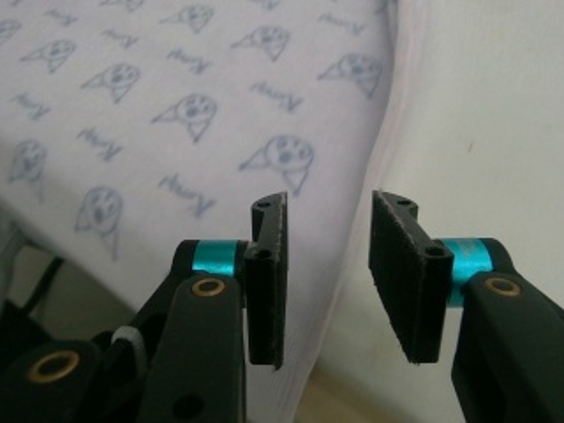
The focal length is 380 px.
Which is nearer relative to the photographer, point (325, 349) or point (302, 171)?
point (325, 349)

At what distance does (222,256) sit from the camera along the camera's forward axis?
81mm

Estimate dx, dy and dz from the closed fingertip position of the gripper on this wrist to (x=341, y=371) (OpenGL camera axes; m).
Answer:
(0.008, -0.043, -0.012)

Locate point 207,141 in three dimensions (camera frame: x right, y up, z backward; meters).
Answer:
(-0.034, 0.031, -0.173)

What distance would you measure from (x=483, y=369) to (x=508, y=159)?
113mm

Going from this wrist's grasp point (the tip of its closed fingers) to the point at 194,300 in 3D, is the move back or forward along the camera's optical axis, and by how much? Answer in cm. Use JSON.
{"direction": "back", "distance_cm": 4.6}

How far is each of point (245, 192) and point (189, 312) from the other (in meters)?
0.098

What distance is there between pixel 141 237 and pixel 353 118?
10.2cm

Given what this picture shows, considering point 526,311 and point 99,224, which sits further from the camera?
point 99,224

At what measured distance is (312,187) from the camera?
0.513 ft

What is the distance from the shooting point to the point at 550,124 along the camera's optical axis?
0.514 feet

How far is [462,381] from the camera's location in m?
0.071

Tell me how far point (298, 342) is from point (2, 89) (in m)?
0.200

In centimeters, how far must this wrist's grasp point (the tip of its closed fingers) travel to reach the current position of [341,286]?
2.2

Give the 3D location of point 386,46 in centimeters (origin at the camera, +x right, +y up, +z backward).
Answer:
(5.3, 8.3, -19.2)

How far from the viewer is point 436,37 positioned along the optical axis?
0.627 ft

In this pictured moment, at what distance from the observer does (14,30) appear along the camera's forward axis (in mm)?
229

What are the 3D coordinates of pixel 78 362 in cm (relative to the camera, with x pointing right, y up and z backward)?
(-2.9, -2.2, -5.5)

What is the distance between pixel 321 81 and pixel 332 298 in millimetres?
110

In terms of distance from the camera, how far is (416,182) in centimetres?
15.1

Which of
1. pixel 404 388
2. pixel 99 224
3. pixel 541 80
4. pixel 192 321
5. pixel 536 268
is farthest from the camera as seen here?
pixel 541 80

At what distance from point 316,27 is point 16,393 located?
0.677ft

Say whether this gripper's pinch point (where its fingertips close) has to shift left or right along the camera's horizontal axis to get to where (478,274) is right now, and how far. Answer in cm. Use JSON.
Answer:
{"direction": "right", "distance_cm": 2.6}

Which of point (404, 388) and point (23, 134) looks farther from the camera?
point (23, 134)

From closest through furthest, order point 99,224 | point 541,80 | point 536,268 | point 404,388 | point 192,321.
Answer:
1. point 192,321
2. point 404,388
3. point 536,268
4. point 99,224
5. point 541,80

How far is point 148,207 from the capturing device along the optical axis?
0.152 meters

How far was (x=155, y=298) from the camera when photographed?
0.073m
